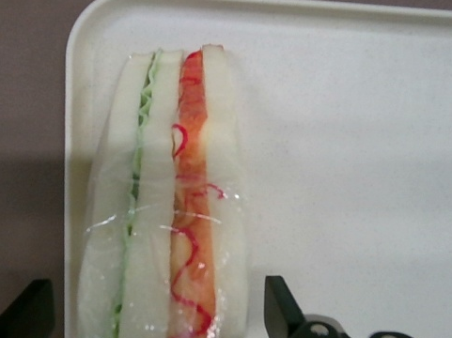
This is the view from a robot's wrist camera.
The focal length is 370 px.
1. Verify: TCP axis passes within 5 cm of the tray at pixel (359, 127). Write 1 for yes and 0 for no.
0
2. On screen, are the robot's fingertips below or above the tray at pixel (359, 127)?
Below.
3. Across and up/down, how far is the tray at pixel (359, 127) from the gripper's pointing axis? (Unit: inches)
Right by 3.7 in; up by 2.7 in.
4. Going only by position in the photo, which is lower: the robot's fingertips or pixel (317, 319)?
Pixel (317, 319).
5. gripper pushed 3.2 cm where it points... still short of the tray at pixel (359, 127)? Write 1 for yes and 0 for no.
1
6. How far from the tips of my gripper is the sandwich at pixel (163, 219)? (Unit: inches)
2.0 in.
